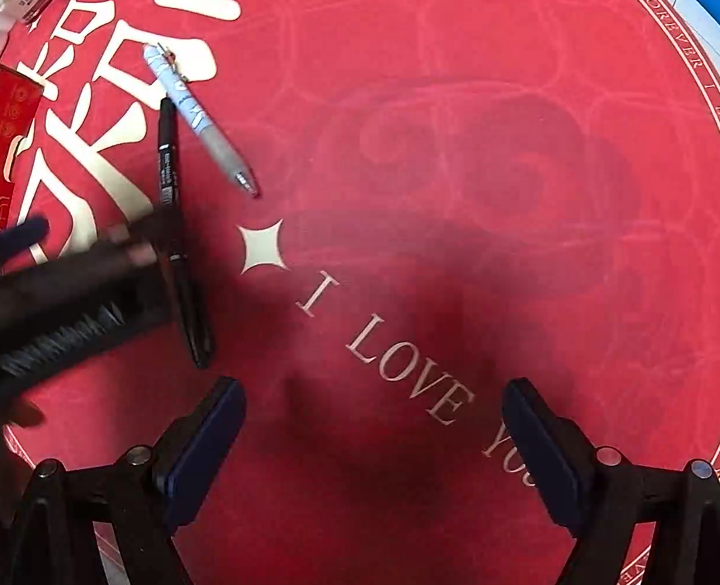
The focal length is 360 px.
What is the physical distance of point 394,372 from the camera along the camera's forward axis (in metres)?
0.154

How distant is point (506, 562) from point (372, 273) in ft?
0.591

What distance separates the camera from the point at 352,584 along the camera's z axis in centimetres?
16.4

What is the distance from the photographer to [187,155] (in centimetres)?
16.3

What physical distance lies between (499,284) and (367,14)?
0.151 metres

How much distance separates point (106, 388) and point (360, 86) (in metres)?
0.224

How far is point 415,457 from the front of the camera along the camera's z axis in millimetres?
155

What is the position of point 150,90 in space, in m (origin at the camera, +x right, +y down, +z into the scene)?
(-0.127, -0.119, 0.166)

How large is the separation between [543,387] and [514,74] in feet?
0.484

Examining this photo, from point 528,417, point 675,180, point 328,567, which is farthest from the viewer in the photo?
point 328,567

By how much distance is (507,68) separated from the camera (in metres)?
0.138

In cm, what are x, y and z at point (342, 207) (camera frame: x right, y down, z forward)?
(-0.8, -3.7, 15.3)

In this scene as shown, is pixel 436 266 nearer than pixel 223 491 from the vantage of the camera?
Yes

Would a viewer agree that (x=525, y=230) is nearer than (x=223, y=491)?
Yes

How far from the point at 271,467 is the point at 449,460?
0.088 meters

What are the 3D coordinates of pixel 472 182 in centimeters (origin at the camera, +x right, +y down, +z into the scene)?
(4.8, -4.7, 14.5)

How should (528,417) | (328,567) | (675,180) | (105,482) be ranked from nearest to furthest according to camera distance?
(105,482), (528,417), (675,180), (328,567)

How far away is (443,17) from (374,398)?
189 mm

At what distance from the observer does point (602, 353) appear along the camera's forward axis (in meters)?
0.140

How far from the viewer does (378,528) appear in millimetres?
159

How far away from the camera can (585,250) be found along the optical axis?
13.9cm

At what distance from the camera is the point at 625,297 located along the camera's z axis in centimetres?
13.7
